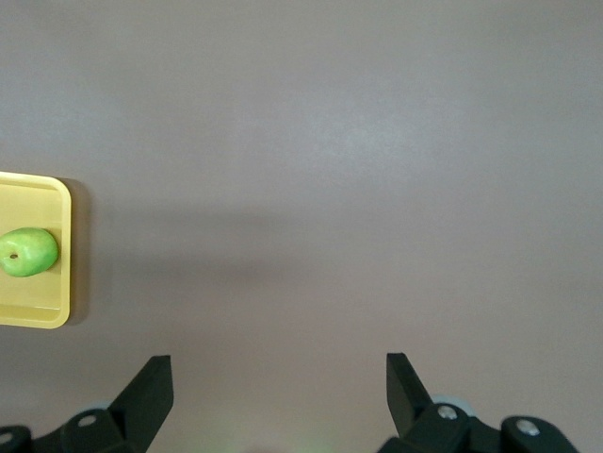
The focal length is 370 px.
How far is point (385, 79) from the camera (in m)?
0.596
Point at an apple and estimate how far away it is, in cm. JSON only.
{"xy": [27, 251], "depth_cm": 57.0}
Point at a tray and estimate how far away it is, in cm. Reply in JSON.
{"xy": [39, 316], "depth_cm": 64.1}
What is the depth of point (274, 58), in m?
0.590
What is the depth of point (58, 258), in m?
0.638
